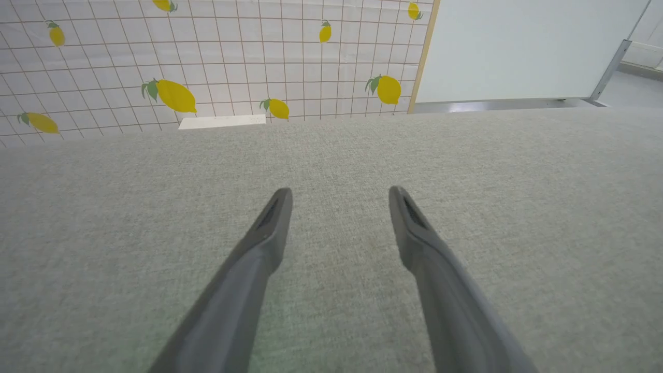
The camera sees the point at (559, 65) at a depth of 110 cm.
The camera sees the point at (426, 75) at a depth of 98 cm.
The camera sees the point at (45, 111) at a depth of 60 cm.
The camera sees the point at (527, 50) at a depth of 102 cm.
The camera sees the lemon curtain at pixel (207, 62) at a depth of 62 cm.
The camera sees the point at (350, 184) at a depth of 19 cm.
The segment joining the lemon curtain at pixel (207, 62) and the point at (527, 50) has a length of 121 cm.
distance from the point at (312, 114) to the point at (559, 65) is roughly 118 cm
